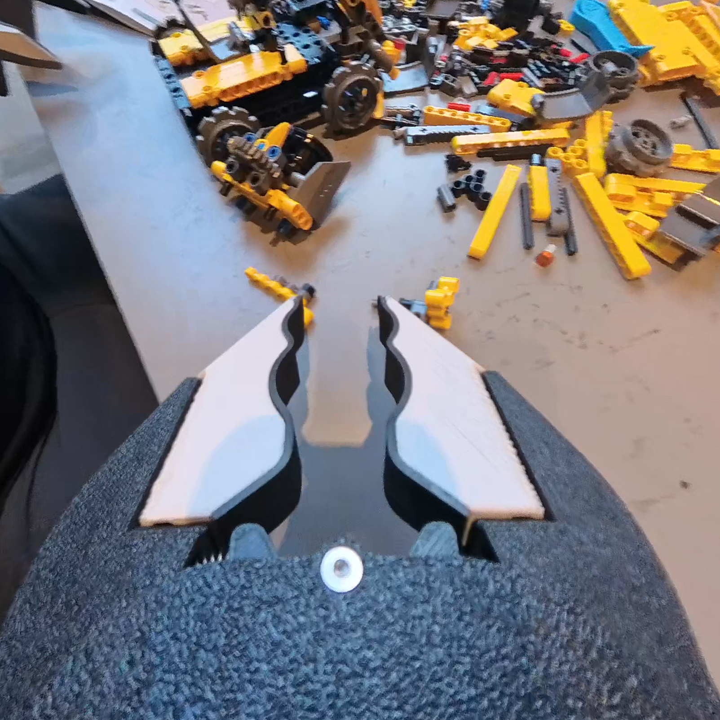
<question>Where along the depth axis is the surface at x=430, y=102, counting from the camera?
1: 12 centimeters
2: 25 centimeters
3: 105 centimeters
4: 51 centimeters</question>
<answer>2</answer>
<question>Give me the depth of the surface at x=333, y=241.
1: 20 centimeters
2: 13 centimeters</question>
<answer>1</answer>
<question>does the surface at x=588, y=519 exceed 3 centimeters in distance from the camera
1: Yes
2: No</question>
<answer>1</answer>
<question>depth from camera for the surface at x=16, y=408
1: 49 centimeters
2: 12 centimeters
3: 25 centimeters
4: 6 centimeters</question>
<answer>3</answer>
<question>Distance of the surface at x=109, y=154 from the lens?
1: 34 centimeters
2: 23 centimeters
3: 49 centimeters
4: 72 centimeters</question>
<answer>2</answer>
